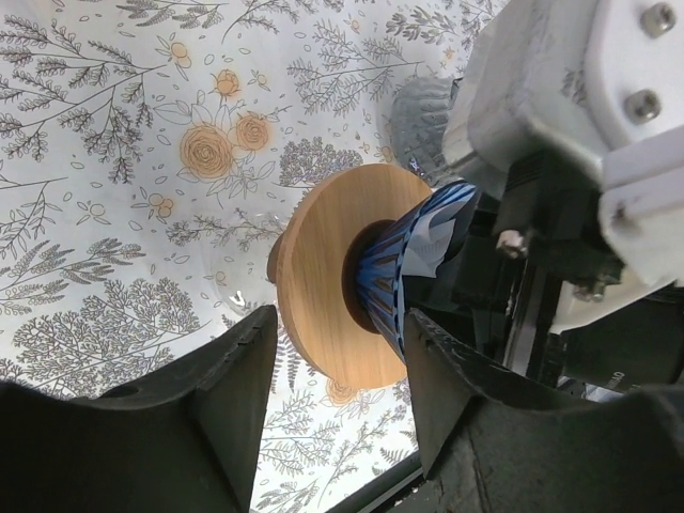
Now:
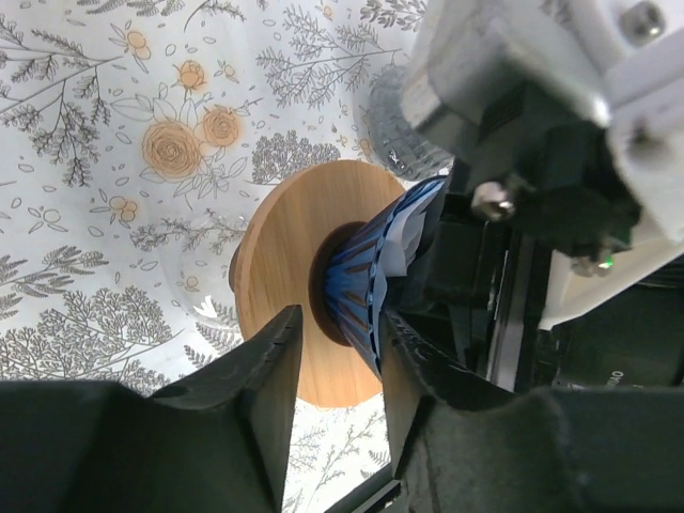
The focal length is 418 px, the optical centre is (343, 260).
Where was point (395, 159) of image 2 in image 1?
[416, 166]
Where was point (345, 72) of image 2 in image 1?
[370, 82]
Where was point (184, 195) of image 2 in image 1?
[216, 194]
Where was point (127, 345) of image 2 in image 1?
[159, 333]
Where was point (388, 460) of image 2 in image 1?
[400, 458]
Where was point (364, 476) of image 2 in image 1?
[376, 473]
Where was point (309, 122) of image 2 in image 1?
[334, 129]
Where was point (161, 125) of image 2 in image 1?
[198, 129]
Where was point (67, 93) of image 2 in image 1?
[116, 98]
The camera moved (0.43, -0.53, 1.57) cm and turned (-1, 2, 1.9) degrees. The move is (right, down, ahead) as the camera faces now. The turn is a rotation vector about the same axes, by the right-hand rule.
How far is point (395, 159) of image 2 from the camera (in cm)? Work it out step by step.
Match in image 1: (416, 166)
Lens distortion: small
Without the rotation = (416, 166) rotated by (1, -2, -1.9) degrees = (398, 157)
Parallax in x = 398 − 395 = 3 px, too small to triangulate
Depth ≈ 38.8 cm
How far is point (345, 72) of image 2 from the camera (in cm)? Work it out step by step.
Match in image 1: (370, 82)
Lens distortion: small
Without the rotation = (370, 82) rotated by (1, -2, -1.9) degrees = (349, 73)
Parallax in x = 349 − 345 = 4 px, too small to triangulate
Depth ≈ 37.8 cm
